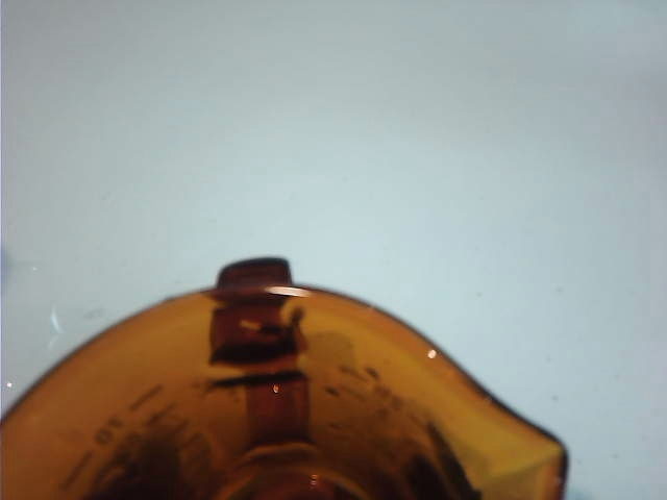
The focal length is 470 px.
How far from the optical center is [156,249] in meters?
0.15

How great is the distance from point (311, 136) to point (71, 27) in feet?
0.54

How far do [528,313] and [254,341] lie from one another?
9.0cm

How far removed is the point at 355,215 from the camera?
0.524 feet

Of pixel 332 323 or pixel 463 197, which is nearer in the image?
pixel 332 323

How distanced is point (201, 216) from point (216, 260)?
21 mm

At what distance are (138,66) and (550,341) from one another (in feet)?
0.70

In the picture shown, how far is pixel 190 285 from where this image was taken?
0.473 feet

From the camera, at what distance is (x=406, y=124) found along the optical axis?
0.19 metres

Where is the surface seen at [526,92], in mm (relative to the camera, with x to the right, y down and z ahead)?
(78, -66, 200)

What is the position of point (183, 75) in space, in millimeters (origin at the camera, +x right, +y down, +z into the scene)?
(-72, -80, 219)

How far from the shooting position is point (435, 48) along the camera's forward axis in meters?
0.23

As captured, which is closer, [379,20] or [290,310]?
[290,310]

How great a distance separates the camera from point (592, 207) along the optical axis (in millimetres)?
157

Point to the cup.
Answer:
(312, 407)

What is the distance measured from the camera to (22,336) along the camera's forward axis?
13.5 centimetres

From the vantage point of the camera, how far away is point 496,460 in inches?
2.22

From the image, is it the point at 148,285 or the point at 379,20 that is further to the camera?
the point at 379,20
